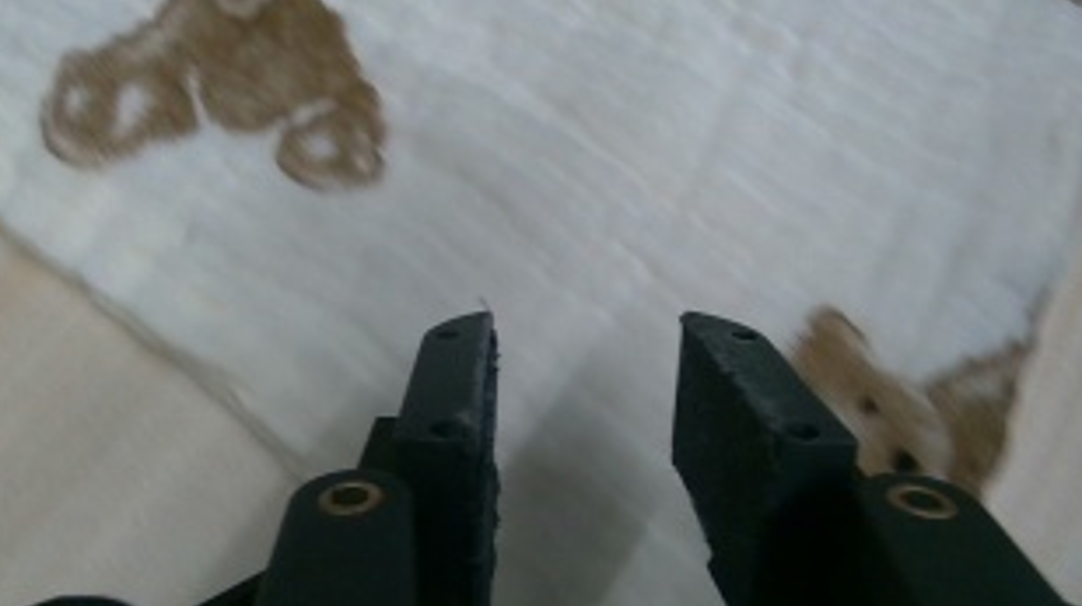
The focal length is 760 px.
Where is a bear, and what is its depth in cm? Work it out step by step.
Position in the image: (239, 50)
Edges: (82, 49), (351, 49)
Size in the image = 351 - 82 = 269 px
Actual size ~ 5.4 cm
Distance = focal length * actual size / size in the image = 760 * 5.4 / 269 = 15.3 cm
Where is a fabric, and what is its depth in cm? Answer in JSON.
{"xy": [751, 113], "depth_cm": 15.5}
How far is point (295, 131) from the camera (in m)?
0.147
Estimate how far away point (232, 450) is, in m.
0.125
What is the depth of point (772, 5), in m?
0.165
